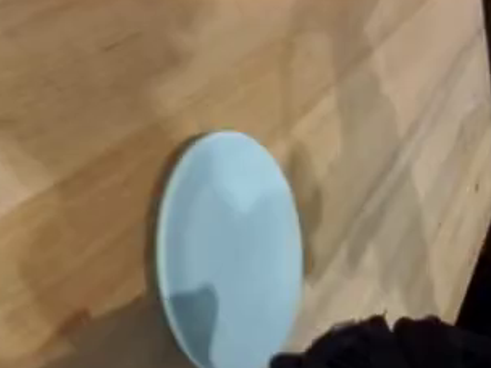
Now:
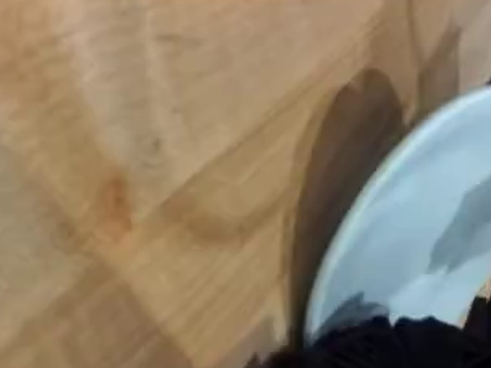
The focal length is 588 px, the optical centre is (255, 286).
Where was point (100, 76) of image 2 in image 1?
out of view
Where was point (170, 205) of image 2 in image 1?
[8, 219]
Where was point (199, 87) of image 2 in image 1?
[22, 147]
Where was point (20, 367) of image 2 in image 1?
out of view
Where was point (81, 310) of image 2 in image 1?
out of view
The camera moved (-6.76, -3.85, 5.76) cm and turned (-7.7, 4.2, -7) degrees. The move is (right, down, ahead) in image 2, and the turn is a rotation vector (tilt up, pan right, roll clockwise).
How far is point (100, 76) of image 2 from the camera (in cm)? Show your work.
Match in image 1: out of view, so can't triangulate
Depth ~ 9.1 cm
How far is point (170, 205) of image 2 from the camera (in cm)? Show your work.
Match in image 1: (8, 219)
Lens distortion: small
Corrected for the turn = (8, 219) rotated by (7.7, -4.2, 7) degrees = (-37, 99)
Shift in x = -37 - 170 = -207 px
Pixels from centre = -37 - 255 = -292 px
Depth = (focal length * move right - pixels from centre * move ahead) / shift = (588 * (-6.76) - (-292) * 5.76) / (-207) = (-3974.88 - (-1681.92)) / (-207) = -2292.96 / (-207) = 11.1 cm
